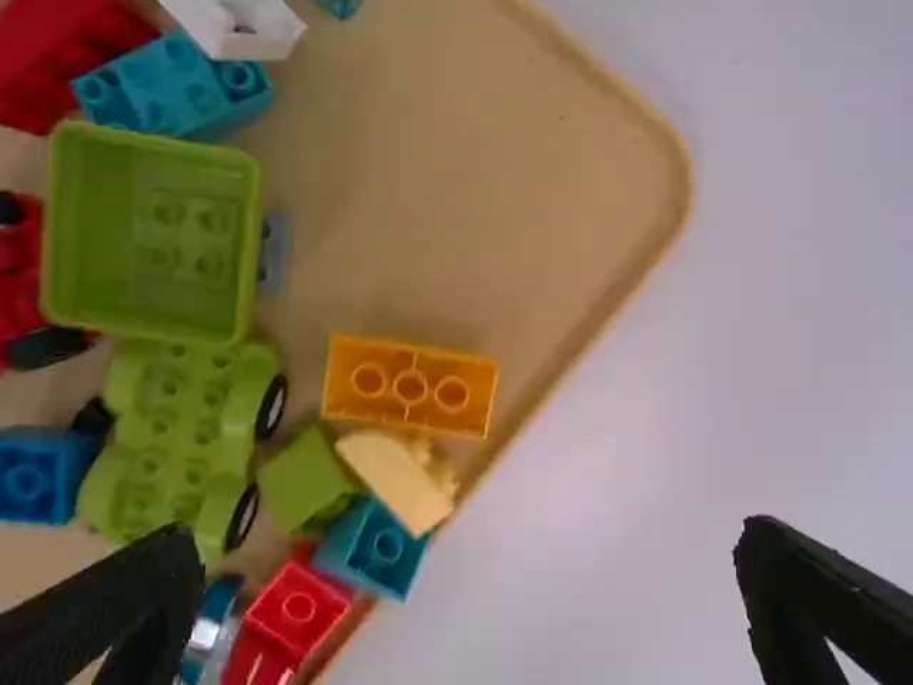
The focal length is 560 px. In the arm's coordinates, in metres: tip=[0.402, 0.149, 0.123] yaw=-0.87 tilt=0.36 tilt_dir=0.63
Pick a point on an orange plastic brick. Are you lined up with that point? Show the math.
Orange plastic brick: at (411, 387)
Going straight down, the gripper lands at: (463, 406)
Error right in the picture ~ -0.020 m
Error up in the picture ~ 0.008 m
Picture right, in the arm's axes = (cos(yaw), sin(yaw)) = (cos(-0.87), sin(-0.87)) = (0.645, -0.764)
Picture up, in the arm's axes = (-sin(yaw), cos(yaw)) = (0.764, 0.645)
Move = error right * picture right + error up * picture up = -0.020 * (0.645, -0.764) + 0.008 * (0.764, 0.645) = (-0.007, 0.020) m
Target = tip + move = (0.402, 0.149) + (-0.007, 0.020) = (0.395, 0.169) m
Length of the move = sqrt((-0.007)**2 + 0.020**2) = 0.021 m
Lined up (within 0.02 m)? 0.021 >= 0.02, so no
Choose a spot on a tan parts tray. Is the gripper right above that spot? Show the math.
Tan parts tray: at (571, 84)
Going straight down, the gripper lands at: (463, 406)
Error right in the picture ~ 0.045 m
Error up in the picture ~ 0.127 m
Picture right, in the arm's axes = (cos(yaw), sin(yaw)) = (cos(-0.87), sin(-0.87)) = (0.645, -0.764)
Picture up, in the arm's axes = (-sin(yaw), cos(yaw)) = (0.764, 0.645)
Move = error right * picture right + error up * picture up = 0.045 * (0.645, -0.764) + 0.127 * (0.764, 0.645) = (0.126, 0.048) m
Target = tip + move = (0.402, 0.149) + (0.126, 0.048) = (0.528, 0.197) m
Length of the move = sqrt(0.126**2 + 0.048**2) = 0.135 m
Lined up (within 0.02 m)? 0.135 >= 0.02, so no
